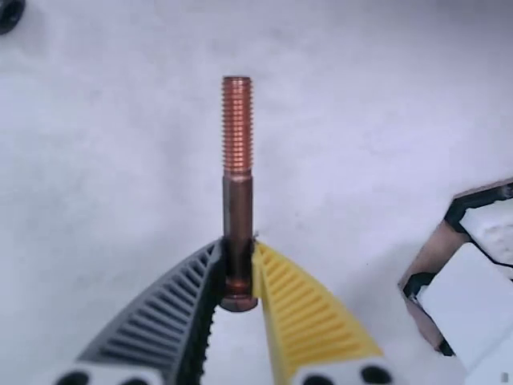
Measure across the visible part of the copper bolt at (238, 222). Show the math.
Real span ≈ 7.7 cm
Edges: (238, 76), (238, 312)
Apparent span = 312 − 76 = 236 px
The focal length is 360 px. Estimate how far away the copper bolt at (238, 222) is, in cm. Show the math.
Distance = focal length × real span ÷ apparent span = 360 × 7.7 ÷ 236 = 11.7 cm
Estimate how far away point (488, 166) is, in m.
0.189
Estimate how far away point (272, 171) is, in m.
0.185
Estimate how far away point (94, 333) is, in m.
0.223
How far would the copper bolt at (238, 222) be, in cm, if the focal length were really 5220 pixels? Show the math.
Distance = focal length × real span ÷ apparent span = 5220 × 7.7 ÷ 236 = 170.3 cm
